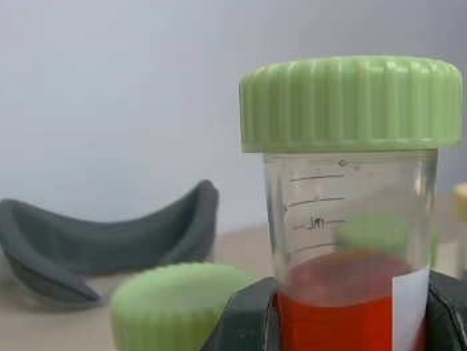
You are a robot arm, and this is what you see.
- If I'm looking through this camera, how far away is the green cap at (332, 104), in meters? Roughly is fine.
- It's about 0.07 m away.
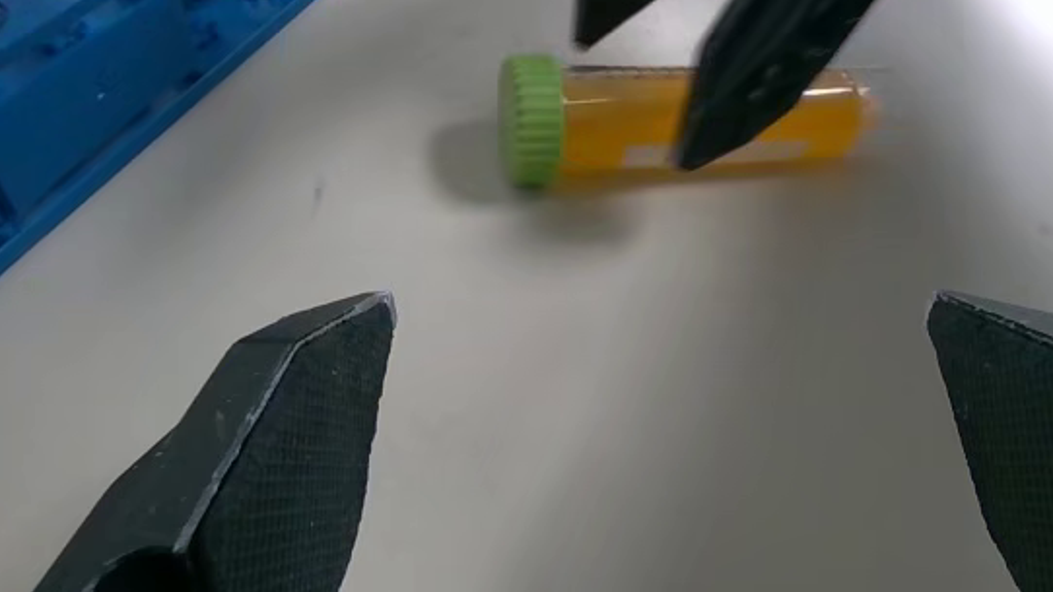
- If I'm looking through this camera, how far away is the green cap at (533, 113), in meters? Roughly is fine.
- It's about 0.19 m away.
